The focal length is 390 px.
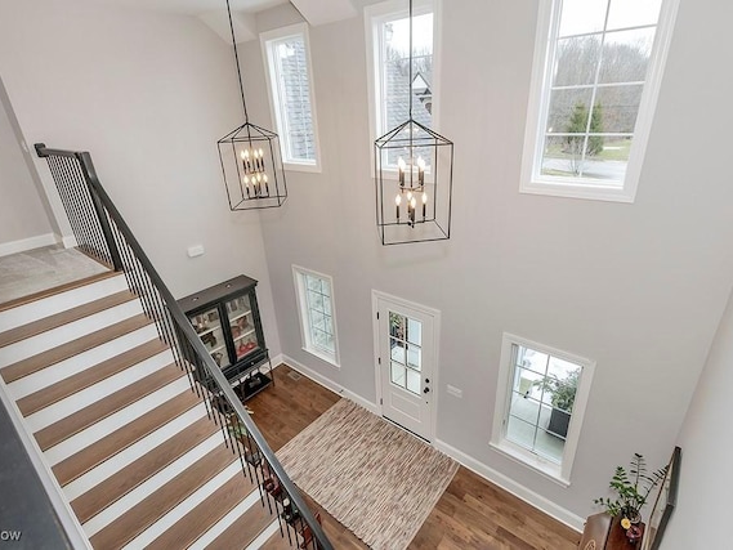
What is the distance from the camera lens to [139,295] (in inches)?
126

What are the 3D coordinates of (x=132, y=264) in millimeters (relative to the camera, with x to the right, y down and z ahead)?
(-1958, -86, 3223)

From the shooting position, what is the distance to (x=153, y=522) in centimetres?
250

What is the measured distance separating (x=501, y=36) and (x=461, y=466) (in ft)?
14.6

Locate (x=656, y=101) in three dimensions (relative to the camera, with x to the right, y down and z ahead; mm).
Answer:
(1797, -1079, 2436)

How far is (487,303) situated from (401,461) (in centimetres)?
241

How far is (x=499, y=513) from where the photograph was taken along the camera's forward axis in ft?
13.6

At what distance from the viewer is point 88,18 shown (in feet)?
12.5

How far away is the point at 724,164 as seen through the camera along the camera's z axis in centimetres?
232

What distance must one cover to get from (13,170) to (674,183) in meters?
5.80

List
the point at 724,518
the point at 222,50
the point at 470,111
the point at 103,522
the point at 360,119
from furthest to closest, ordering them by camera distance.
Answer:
the point at 222,50, the point at 360,119, the point at 470,111, the point at 103,522, the point at 724,518

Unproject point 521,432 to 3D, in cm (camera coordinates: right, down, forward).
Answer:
(165, 168, 418)

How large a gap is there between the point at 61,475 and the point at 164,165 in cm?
347

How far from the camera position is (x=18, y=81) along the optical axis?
355cm

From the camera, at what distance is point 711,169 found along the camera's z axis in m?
2.37

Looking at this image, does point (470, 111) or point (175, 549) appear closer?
point (175, 549)

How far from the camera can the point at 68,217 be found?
3.98 m

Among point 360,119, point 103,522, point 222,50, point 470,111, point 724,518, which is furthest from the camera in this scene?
point 222,50

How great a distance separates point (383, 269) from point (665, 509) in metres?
3.11

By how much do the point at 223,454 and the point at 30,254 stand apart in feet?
9.88

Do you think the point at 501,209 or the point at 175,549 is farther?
the point at 501,209

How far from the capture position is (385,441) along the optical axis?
5140mm

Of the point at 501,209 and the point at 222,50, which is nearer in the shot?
the point at 501,209
